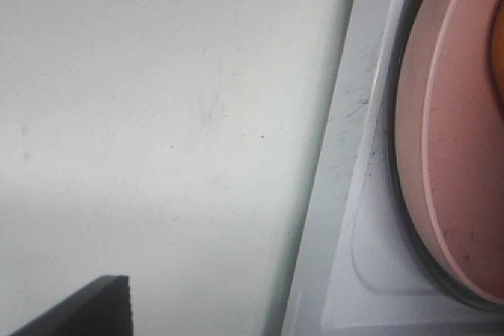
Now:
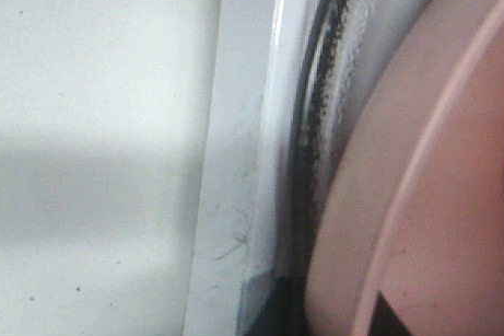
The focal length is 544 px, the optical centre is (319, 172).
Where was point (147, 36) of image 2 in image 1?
[310, 1]
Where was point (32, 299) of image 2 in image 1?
[242, 135]
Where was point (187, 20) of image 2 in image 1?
out of view
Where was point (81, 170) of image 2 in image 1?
[272, 69]
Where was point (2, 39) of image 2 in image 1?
out of view
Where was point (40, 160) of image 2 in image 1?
[255, 60]
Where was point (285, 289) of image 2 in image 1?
on the gripper
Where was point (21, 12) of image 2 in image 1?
out of view
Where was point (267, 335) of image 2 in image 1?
on the gripper
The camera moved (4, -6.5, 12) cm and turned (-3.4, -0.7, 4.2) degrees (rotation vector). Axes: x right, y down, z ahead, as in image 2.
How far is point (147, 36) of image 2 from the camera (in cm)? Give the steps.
Match in image 1: (310, 1)
Lens distortion: small
With the camera's turn undone = (310, 1) rotated by (3.4, 0.7, -4.2) degrees = (303, -34)
Shift in x = 303 - 147 = 156 px
Pixels from centre = 303 - 319 = -16 px
Depth = (focal length * move right - pixels from centre * move ahead) / shift = (544 * 4 - (-16) * 12) / 156 = (2176 - (-192)) / 156 = 2368 / 156 = 15.2 cm
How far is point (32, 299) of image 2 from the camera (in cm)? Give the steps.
Match in image 1: (242, 135)
Lens distortion: small
With the camera's turn undone = (242, 135) rotated by (3.4, 0.7, -4.2) degrees = (245, 108)
Shift in x = 245 - 32 = 213 px
Pixels from centre = 245 - 319 = -74 px
Depth = (focal length * move right - pixels from centre * move ahead) / shift = (544 * 4 - (-74) * 12) / 213 = (2176 - (-888)) / 213 = 3064 / 213 = 14.4 cm
